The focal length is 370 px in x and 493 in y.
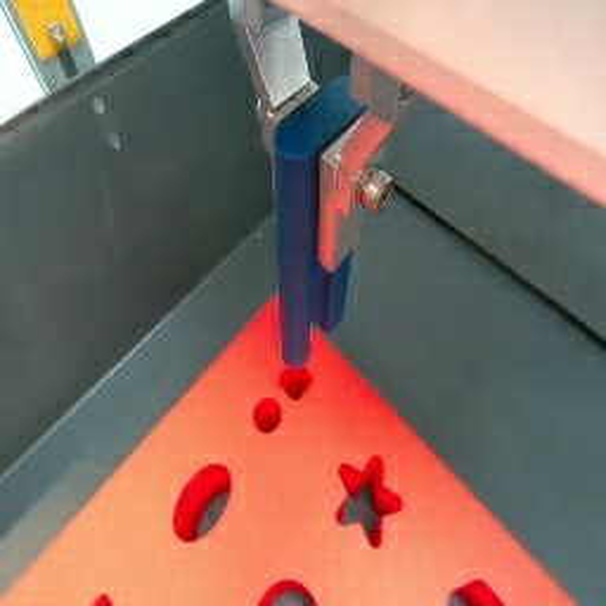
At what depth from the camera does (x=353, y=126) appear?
4.66 inches

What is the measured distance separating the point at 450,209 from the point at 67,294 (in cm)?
33.0

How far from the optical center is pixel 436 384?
290 mm

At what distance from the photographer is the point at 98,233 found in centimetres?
26.8

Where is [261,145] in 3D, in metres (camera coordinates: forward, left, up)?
(0.341, 0.032, 0.109)

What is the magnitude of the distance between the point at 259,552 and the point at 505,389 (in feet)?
0.69

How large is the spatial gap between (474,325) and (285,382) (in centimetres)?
17.2

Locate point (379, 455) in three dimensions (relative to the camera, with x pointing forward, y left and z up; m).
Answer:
(0.218, -0.050, -0.068)

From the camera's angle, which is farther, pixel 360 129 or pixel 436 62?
pixel 360 129

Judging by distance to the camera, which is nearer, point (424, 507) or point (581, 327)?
point (424, 507)

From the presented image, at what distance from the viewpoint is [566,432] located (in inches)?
10.61

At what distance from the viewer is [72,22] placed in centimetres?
26.2

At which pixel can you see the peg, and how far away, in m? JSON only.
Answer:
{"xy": [304, 237], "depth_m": 0.135}

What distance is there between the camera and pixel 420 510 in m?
0.20

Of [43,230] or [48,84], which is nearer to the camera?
[43,230]

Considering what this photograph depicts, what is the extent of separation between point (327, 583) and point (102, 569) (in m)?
0.12

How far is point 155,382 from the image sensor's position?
0.985 feet

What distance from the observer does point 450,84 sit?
6.9 centimetres
